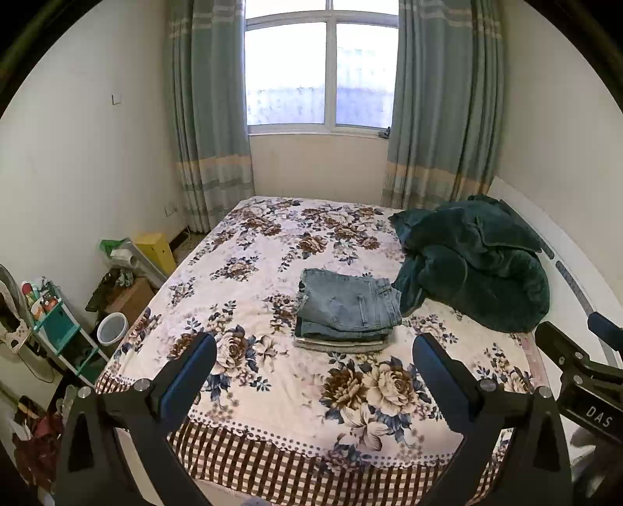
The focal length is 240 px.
- What distance separates the dark green blanket at 475,261 from the bucket at 112,329 in centimetres?
- Taking depth into account, the dark green blanket at 475,261 and the bucket at 112,329 are 200.8 cm apart.
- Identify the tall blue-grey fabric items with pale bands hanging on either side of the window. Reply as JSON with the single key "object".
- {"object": "curtains"}
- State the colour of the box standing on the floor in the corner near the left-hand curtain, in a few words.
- Yellow
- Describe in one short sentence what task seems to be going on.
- The robot seems to be folding and stacking clothes on a bed.
- How far does the dark green blanket at 475,261 lie from the point of view of this shot in centimetres?
- The depth at the dark green blanket at 475,261 is 85.3 cm.
- Do you think the spot at 365,417 or the spot at 169,126 is closer to the camera?
- Weighing the spot at 365,417 against the spot at 169,126 for camera distance, the nearer is the spot at 365,417.
- Report the point-to-point distance between the floral bed at 273,249 and the spot at 169,126. Give it in centimetres.
- The distance of the floral bed at 273,249 from the spot at 169,126 is about 165.4 cm.
